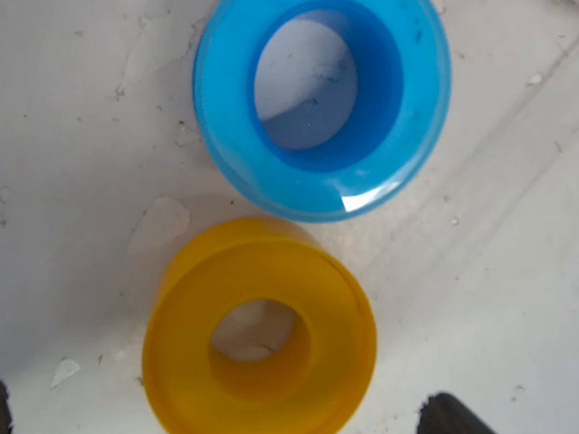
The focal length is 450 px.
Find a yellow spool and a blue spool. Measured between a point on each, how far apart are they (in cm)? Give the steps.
Yellow spool: pixel (246, 413), depth ≈ 11.0 cm
Blue spool: pixel (322, 183), depth ≈ 9.7 cm
Offset across the image ≈ 5.5 cm
Depth offset = 11.0 − 9.7 = 1.3 cm
Distance = √(offset across the image² + depth offset²) = √(5.5² + 1.3²) = 5.7 cm
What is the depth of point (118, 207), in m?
0.115
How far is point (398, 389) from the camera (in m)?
0.133
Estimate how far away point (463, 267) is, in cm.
12.9
